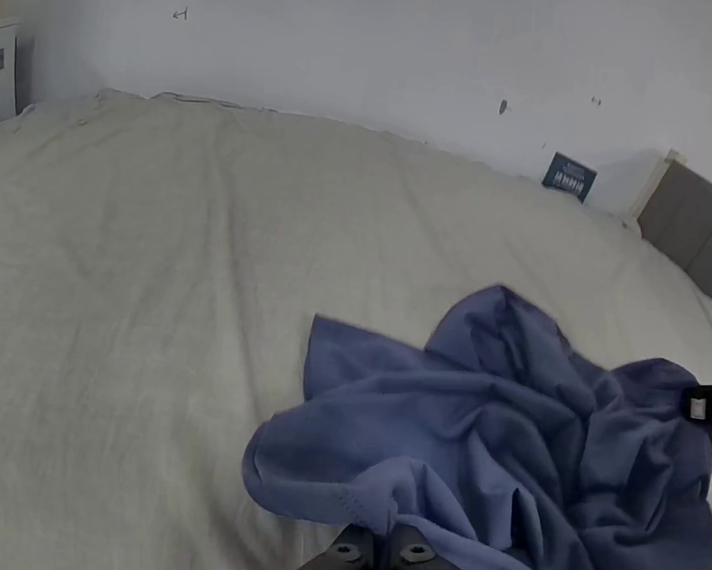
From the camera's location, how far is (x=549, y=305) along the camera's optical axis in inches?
15.95

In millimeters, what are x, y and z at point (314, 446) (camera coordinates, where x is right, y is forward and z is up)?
(-24, 190, -89)

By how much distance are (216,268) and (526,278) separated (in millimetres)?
365

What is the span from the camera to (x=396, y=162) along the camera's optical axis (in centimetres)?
70.3

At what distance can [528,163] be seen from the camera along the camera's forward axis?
42.07 inches

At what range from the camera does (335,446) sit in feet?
0.631

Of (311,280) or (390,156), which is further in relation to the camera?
(390,156)

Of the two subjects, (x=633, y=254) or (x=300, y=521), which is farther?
(x=633, y=254)

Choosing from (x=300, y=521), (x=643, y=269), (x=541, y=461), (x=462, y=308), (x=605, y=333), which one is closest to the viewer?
(x=300, y=521)

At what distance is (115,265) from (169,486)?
212 mm

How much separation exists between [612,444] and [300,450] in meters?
0.216

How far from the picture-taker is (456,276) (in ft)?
1.302

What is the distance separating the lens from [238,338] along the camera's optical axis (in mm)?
256

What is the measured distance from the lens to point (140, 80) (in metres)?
0.952

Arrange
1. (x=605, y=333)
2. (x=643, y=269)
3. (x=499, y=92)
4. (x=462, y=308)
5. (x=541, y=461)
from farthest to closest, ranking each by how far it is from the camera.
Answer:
(x=499, y=92) > (x=643, y=269) > (x=605, y=333) > (x=462, y=308) > (x=541, y=461)

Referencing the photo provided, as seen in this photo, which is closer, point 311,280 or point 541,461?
point 541,461

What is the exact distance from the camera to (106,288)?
26.7cm

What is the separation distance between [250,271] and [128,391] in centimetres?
14.9

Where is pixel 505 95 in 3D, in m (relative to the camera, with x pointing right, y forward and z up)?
(0.419, 0.960, 0.584)

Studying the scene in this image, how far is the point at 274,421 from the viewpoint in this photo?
0.200m

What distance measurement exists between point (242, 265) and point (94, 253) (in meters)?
0.150

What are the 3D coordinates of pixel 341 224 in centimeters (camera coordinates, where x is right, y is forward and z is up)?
(-1.7, 42.4, 7.0)

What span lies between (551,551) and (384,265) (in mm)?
294
